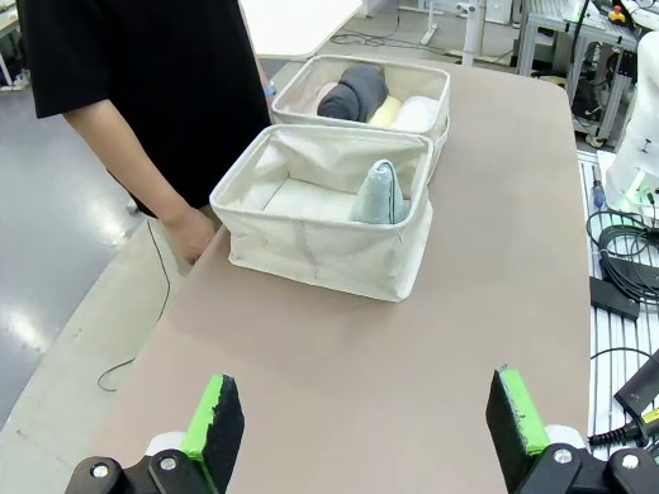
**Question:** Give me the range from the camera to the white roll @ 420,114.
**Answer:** Around 76.5 centimetres.

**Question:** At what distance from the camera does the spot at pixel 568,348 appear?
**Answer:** Around 55.0 centimetres.

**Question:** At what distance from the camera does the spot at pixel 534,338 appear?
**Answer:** Around 56.7 centimetres.

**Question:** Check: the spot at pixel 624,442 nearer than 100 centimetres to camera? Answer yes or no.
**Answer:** Yes.

